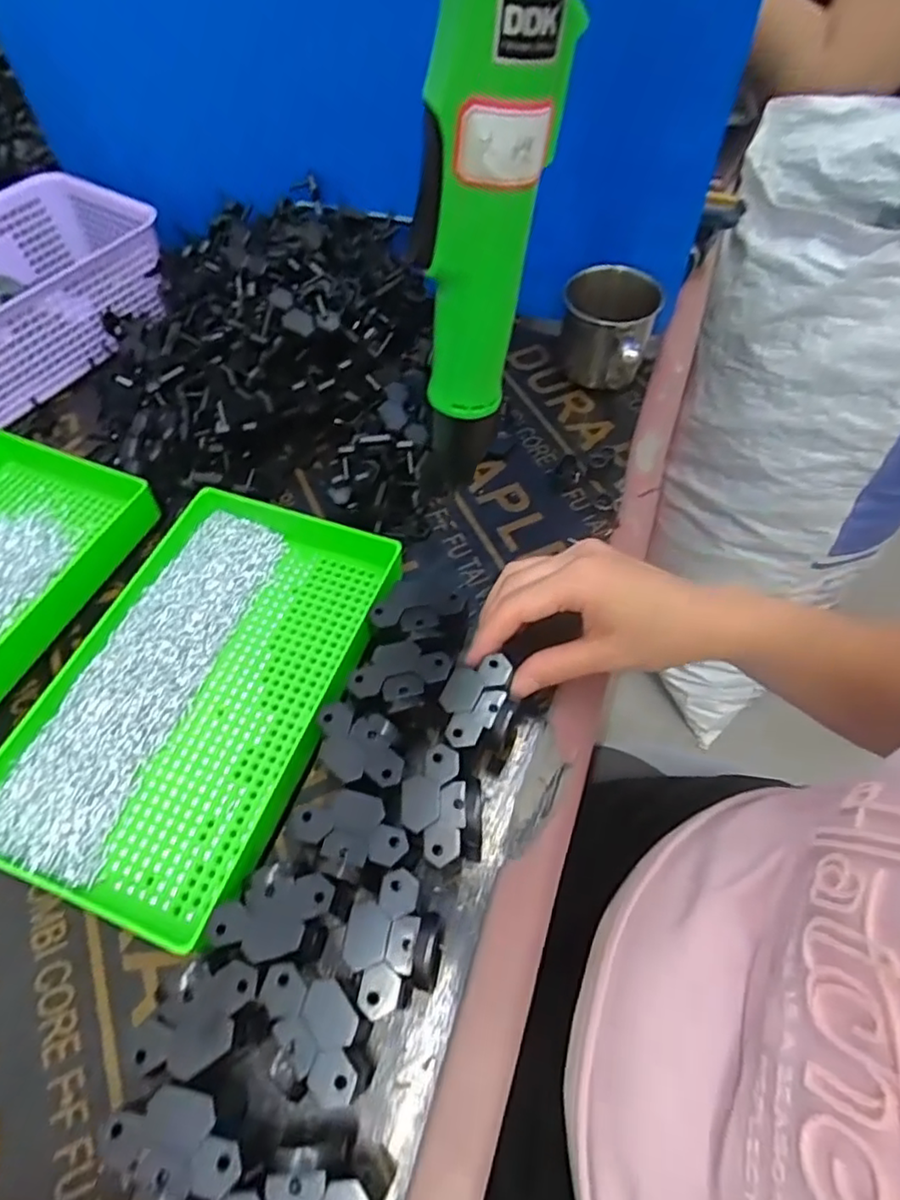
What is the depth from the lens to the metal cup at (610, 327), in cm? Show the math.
Opposite edges: (610, 264), (610, 391)
True size parallel to the image plane ≈ 10.4 cm
Size in the image = 391 - 264 = 127 px
Focal length ≈ 630 px
Distance = focal length × true size / size in the image = 630 × 10.4 / 127 = 51.6 cm
